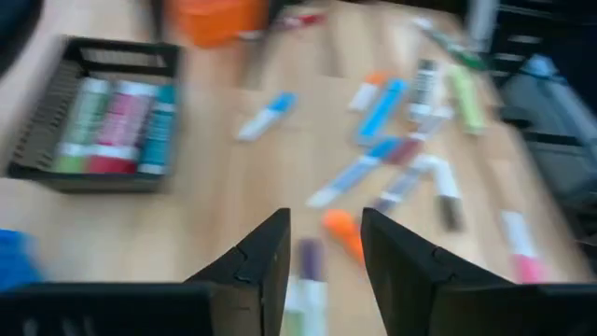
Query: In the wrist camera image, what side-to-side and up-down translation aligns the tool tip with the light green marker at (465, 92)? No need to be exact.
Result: right by 22 cm, up by 1 cm
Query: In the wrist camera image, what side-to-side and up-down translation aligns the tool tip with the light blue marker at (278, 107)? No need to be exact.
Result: left by 4 cm, up by 1 cm
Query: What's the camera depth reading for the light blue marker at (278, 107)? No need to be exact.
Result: 34 cm
